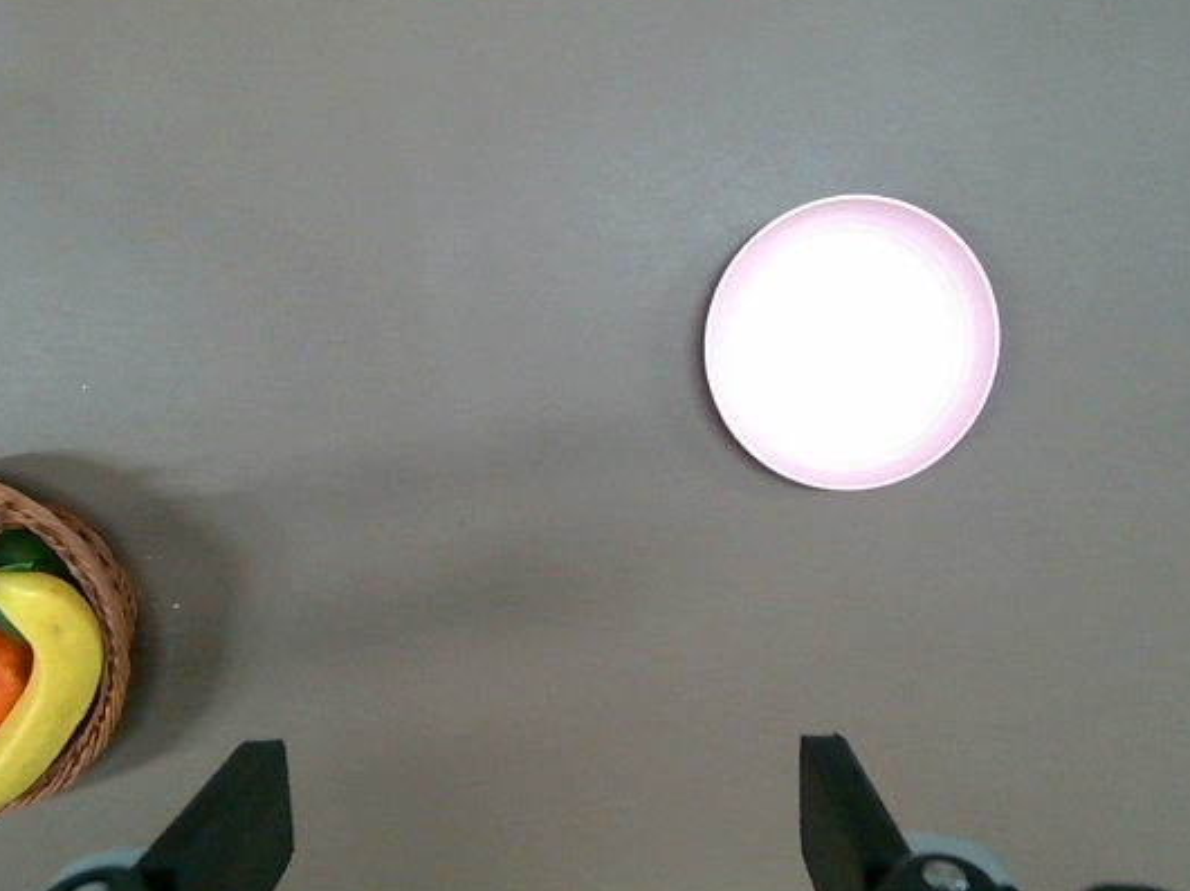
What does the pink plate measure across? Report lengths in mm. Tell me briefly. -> The pink plate: about 194mm.
